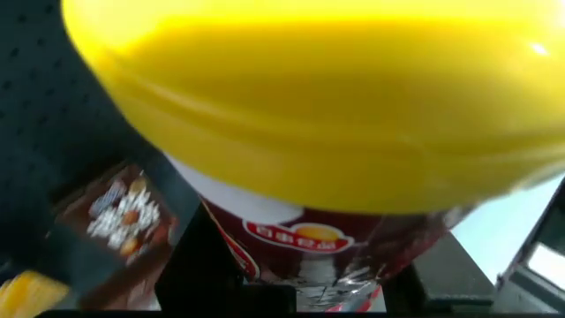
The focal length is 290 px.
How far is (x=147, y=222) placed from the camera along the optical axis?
38.9cm

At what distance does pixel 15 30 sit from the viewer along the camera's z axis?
0.27 meters

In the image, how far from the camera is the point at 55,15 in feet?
0.94

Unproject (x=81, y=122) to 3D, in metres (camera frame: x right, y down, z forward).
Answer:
(-0.251, -0.050, 0.362)

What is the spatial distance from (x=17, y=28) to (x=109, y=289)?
0.846ft

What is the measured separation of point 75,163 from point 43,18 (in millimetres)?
180

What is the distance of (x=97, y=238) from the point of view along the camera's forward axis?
342 mm

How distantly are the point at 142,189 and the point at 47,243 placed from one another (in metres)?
0.19

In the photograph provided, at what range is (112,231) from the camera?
1.157 ft

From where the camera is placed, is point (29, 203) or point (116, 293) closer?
point (116, 293)

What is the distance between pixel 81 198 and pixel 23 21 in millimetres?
177

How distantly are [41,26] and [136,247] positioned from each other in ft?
0.91

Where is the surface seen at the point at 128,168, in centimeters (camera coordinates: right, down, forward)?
(-17.3, 0.7, 32.7)

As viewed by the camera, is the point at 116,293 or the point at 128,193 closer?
the point at 116,293

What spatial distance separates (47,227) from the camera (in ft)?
1.31

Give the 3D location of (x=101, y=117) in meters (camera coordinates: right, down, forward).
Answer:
(-0.234, -0.059, 0.376)

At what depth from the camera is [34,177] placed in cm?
35.7

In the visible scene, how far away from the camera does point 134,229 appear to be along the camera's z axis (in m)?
0.38

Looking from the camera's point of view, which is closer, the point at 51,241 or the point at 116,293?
the point at 116,293

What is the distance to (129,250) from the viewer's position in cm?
39.1

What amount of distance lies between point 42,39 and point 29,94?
6.2 centimetres
